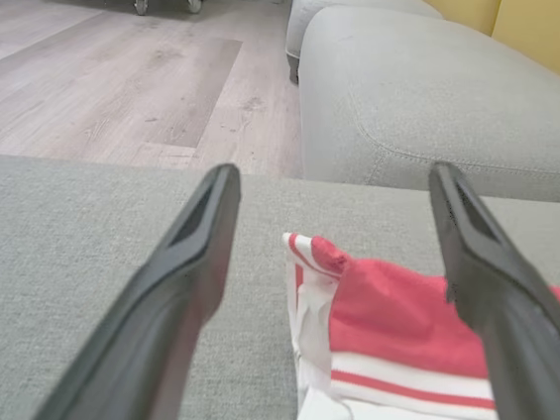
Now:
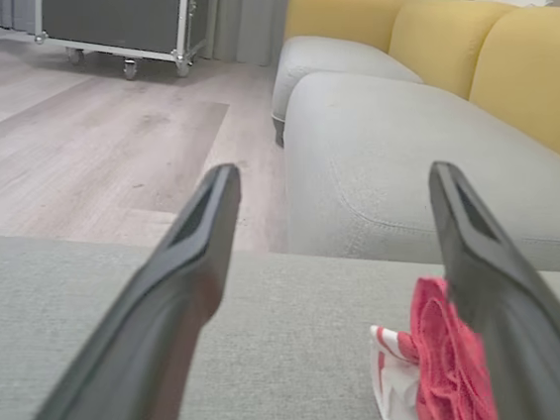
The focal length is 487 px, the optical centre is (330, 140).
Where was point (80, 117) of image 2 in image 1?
[92, 51]
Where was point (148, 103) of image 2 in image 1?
[160, 38]
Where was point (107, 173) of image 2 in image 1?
[120, 107]
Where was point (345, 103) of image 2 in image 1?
[364, 35]
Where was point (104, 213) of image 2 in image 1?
[118, 146]
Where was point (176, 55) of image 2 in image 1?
out of view
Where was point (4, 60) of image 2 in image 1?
out of view
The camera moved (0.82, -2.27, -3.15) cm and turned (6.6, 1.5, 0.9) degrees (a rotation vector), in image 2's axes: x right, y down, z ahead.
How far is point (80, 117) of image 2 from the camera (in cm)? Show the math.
Match in image 1: (92, 51)
Lens distortion: small
Without the rotation = (92, 51) rotated by (-6.6, -1.5, -0.9) degrees = (79, 111)
Parallax in y = 111 - 117 = -6 px, too small to triangulate
Estimated depth ~ 181.8 cm
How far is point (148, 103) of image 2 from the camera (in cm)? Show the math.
Match in image 1: (160, 38)
Lens distortion: small
Without the rotation = (160, 38) rotated by (-6.6, -1.5, -0.9) degrees = (147, 97)
Parallax in y = 97 - 103 = -6 px, too small to triangulate
Estimated depth ~ 211.9 cm
